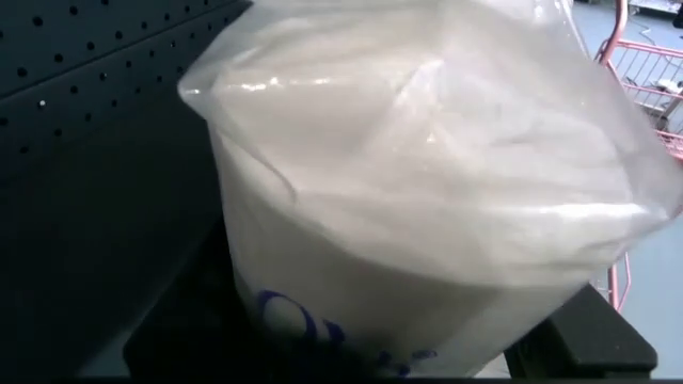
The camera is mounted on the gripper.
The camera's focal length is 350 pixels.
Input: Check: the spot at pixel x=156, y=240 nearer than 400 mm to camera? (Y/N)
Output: Y
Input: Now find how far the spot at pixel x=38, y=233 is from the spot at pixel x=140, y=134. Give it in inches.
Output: roughly 4 in
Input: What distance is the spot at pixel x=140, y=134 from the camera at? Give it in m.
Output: roughly 0.30 m
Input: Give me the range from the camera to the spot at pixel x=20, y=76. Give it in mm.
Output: roughly 243 mm
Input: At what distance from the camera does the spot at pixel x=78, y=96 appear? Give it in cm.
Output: roughly 27 cm
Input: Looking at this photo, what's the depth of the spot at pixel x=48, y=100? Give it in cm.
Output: roughly 26 cm
